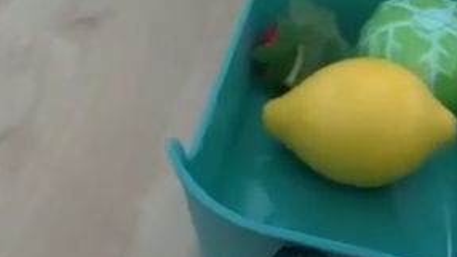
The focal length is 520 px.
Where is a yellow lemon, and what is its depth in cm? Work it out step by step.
Location: (361, 120)
Edges: (305, 164), (418, 77)
Apparent size = √((418 − 305)² + (164 − 77)²) = 143 px
Actual size ≈ 4.8 cm
Depth = focal length × actual size / apparent size = 520 × 4.8 / 143 = 17.5 cm
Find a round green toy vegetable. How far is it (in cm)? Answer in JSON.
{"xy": [425, 32], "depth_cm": 18.9}
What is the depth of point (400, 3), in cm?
20.1
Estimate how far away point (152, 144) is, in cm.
19.6
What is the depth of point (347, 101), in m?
0.168
